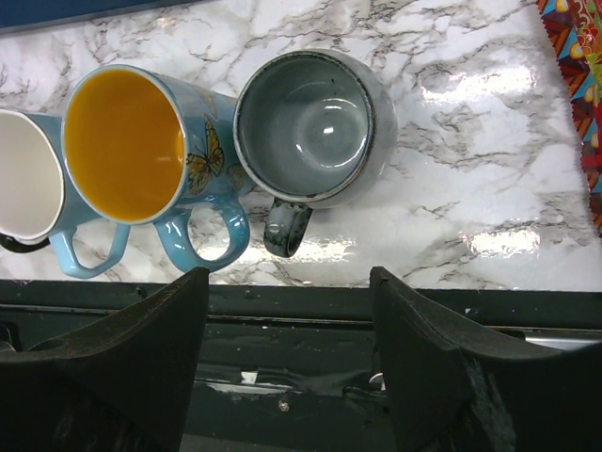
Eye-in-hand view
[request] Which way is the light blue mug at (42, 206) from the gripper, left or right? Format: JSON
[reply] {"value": "left"}
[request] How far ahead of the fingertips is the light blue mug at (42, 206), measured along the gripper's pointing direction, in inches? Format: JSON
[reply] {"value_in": 4}
